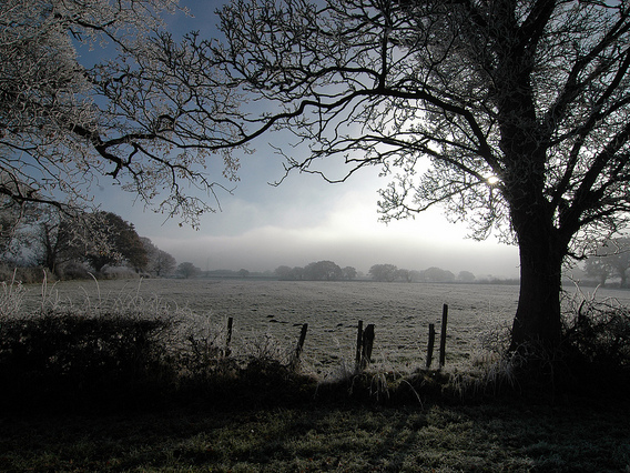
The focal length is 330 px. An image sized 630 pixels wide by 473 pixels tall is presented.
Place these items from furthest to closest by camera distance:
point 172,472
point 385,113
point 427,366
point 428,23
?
point 385,113 > point 427,366 > point 428,23 > point 172,472

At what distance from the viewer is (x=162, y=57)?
6.68m

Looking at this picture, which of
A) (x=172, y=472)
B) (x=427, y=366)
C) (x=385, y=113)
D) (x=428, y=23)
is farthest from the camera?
(x=385, y=113)

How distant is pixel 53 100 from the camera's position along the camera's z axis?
239 inches

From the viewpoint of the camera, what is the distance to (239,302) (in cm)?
2288

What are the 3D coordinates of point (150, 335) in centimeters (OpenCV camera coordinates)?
(-300, 181, 614)

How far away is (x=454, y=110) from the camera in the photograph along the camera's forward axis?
6395mm

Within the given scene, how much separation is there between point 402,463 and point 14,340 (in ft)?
21.7

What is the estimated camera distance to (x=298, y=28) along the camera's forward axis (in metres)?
5.84

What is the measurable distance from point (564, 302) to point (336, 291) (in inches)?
1126

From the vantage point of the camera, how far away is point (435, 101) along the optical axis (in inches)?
257

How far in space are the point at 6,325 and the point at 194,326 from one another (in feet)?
10.4

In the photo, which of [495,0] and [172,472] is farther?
[495,0]

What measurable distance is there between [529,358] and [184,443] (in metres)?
6.67

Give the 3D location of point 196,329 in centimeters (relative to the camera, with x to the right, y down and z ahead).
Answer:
(-230, 181, 655)

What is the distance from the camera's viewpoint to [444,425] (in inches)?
202

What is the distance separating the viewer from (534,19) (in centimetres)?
705

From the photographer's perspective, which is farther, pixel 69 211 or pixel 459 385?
pixel 69 211

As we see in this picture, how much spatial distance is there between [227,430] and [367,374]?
2.76m

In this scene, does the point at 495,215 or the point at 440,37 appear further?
the point at 495,215

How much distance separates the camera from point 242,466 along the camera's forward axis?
12.5ft

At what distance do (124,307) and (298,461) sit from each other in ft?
14.6

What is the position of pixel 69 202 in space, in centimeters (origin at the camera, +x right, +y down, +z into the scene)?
(-579, -79, 798)
